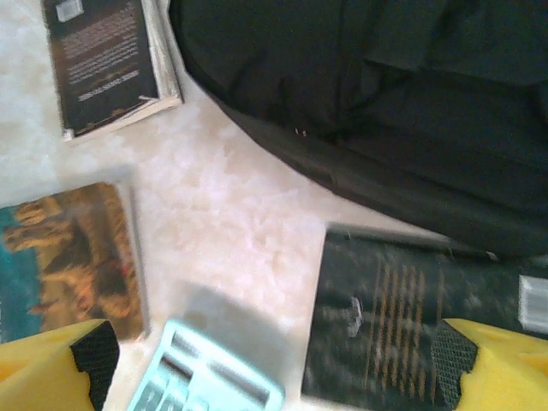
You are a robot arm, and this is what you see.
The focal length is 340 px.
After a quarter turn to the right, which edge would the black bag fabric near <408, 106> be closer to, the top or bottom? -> Bottom.
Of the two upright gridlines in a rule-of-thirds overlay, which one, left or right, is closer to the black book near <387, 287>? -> Right.
